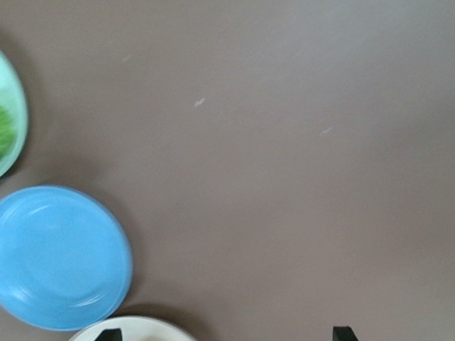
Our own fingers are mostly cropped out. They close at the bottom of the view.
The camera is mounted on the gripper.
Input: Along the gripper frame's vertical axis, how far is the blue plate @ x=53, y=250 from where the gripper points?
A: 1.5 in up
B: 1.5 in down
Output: B
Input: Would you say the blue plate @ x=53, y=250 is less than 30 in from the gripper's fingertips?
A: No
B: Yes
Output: B
